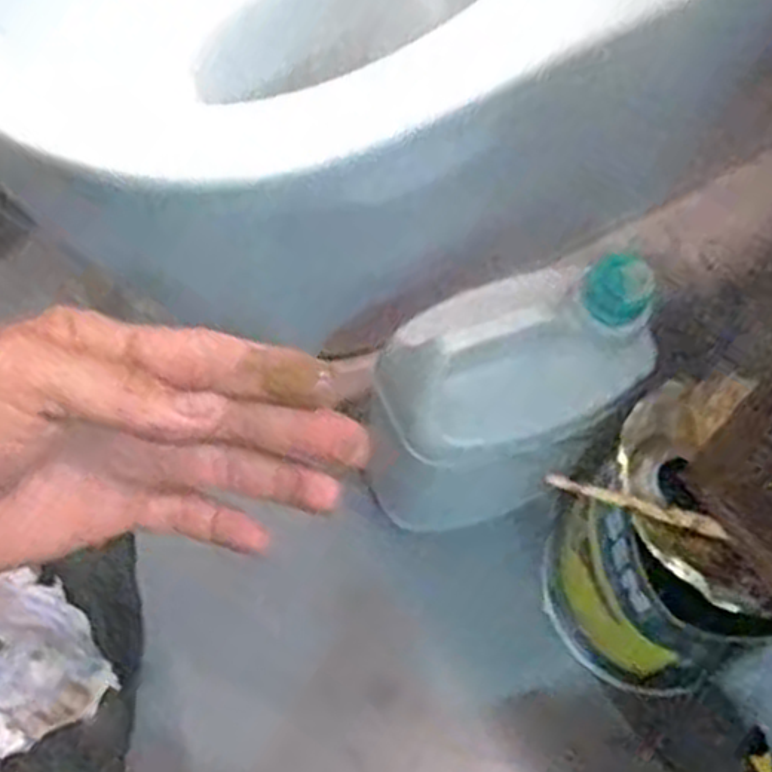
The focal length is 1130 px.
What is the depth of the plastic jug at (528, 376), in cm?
77.6
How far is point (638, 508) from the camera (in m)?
0.645
